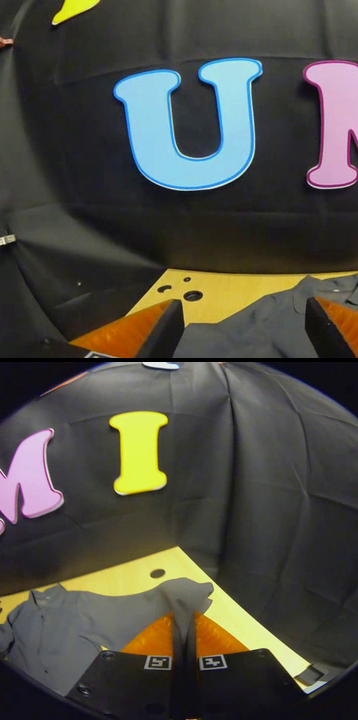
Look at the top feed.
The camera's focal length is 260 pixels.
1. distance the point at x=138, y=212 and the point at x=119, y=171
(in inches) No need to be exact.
5 inches
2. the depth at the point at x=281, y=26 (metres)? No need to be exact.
0.40 metres
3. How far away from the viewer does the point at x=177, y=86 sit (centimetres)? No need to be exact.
50 centimetres
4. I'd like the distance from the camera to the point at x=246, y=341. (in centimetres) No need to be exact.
39 centimetres
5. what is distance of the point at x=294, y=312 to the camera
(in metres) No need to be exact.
0.45 metres
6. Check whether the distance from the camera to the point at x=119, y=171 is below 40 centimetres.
no
